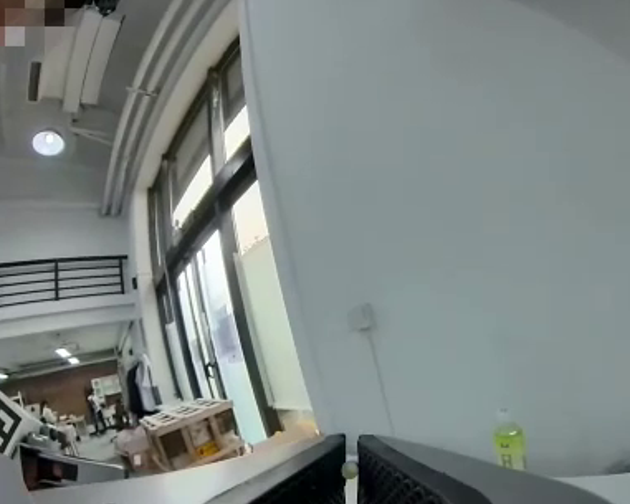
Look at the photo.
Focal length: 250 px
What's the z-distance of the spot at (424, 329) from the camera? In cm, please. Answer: 67.0 centimeters
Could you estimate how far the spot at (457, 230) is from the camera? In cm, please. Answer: 63.9 centimeters
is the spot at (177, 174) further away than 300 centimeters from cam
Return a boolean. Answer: True
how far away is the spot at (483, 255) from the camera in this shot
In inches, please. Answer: 22.8 inches
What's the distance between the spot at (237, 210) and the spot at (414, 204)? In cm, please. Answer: 183.4 centimeters
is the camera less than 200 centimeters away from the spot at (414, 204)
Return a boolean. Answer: True
